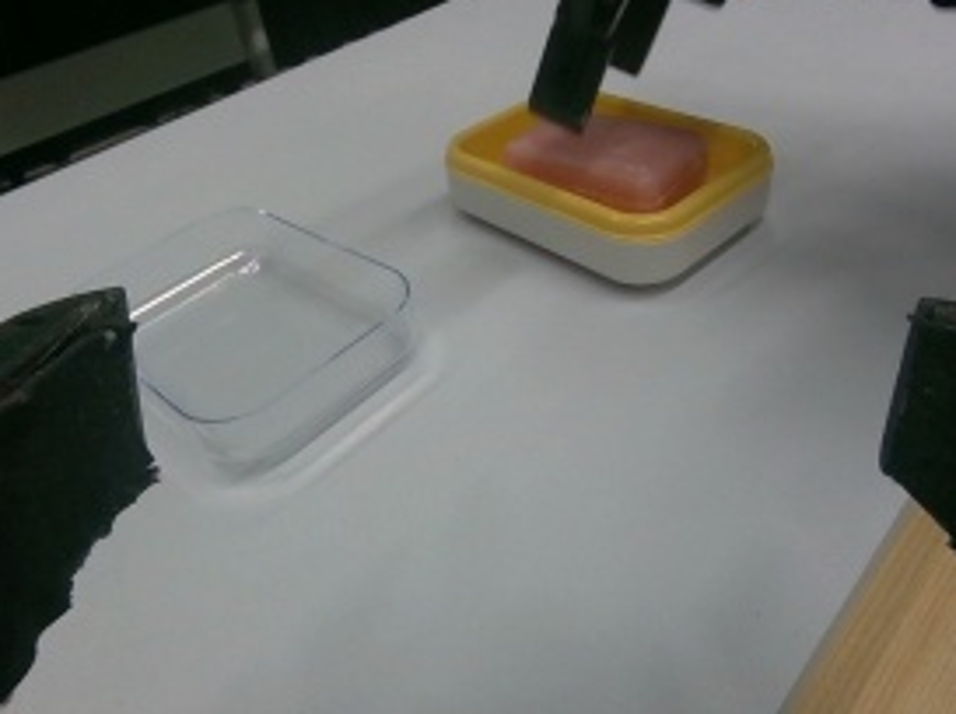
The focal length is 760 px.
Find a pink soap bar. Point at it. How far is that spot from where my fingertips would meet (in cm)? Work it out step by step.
Where the fingertips would meet: at (506, 344), depth ≈ 11.4 cm
Pink soap bar: at (635, 162), depth ≈ 31.0 cm
Forward = object depth - fingertip depth = 31.0 - 11.4 = 19.6 cm
Right of the fingertips ≈ 6.9 cm
Down from the fingertips ≈ -6.1 cm
Distance = √(forward² + right² + down²) = √(19.6² + 6.9² + (-6.1)²) = 21.7 cm
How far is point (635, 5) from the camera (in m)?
0.34
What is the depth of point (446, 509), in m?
0.24
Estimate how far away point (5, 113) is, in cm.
152.8
